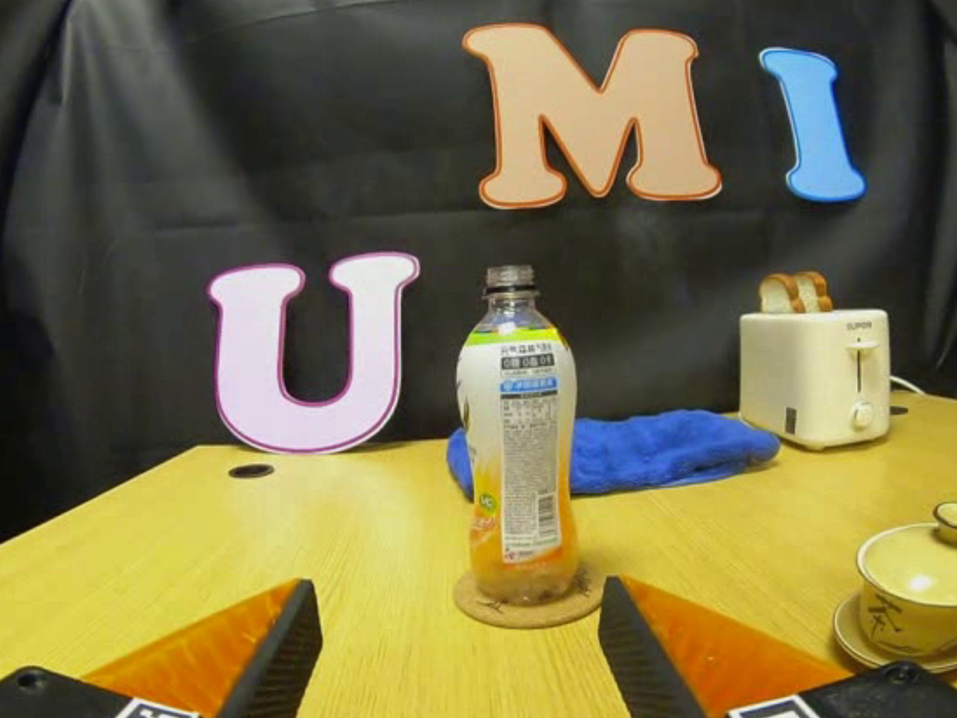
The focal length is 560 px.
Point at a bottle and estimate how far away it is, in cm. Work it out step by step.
Location: (511, 368)
Edge pixels: (466, 435), (573, 434)
Size in pixels = sqrt((573 - 466)**2 + (435 - 434)**2) = 107 px
True size ~ 5.3 cm
Distance from the camera = focal length * true size / size in pixels = 560 * 5.3 / 107 = 27.7 cm
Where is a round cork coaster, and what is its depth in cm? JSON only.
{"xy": [497, 612], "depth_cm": 27.7}
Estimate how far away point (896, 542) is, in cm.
18.0
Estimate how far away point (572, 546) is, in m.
0.285
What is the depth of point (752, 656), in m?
0.091
